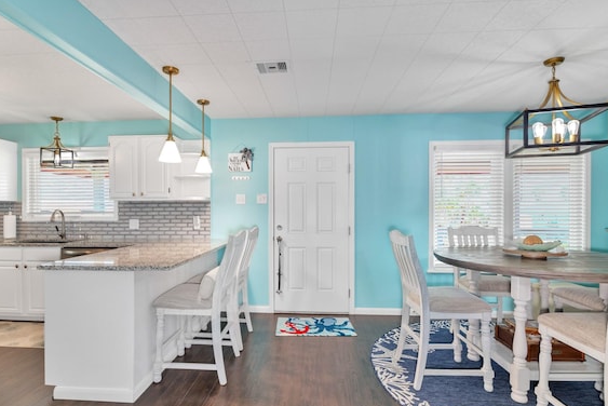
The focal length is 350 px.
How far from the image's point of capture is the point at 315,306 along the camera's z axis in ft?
13.5

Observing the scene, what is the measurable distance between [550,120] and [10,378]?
18.2 feet

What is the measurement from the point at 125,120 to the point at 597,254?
478 centimetres

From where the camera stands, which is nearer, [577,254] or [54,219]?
[577,254]

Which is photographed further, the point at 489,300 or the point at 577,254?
the point at 489,300

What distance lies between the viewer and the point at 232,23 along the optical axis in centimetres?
210

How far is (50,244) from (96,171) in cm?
104

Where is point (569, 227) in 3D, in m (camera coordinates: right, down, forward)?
(2.92, 0.27, 4.01)

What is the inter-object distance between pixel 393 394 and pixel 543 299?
1496mm

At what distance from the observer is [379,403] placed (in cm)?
220

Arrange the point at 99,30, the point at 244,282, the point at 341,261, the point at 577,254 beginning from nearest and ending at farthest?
the point at 99,30 → the point at 577,254 → the point at 244,282 → the point at 341,261

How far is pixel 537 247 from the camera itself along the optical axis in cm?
255

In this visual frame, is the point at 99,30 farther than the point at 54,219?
No

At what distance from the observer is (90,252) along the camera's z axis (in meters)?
3.58

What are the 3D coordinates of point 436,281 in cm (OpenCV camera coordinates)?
(151, 90, 406)

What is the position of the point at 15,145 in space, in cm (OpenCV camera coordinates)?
(-353, -71, 416)

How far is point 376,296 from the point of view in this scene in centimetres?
409

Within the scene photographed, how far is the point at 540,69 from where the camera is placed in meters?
2.88

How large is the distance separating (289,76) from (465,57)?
1.33 meters

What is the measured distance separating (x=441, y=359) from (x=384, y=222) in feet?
5.26

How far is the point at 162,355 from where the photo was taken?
2443 millimetres

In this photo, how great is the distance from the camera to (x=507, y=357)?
8.11 ft

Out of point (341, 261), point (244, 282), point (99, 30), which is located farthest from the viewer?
point (341, 261)
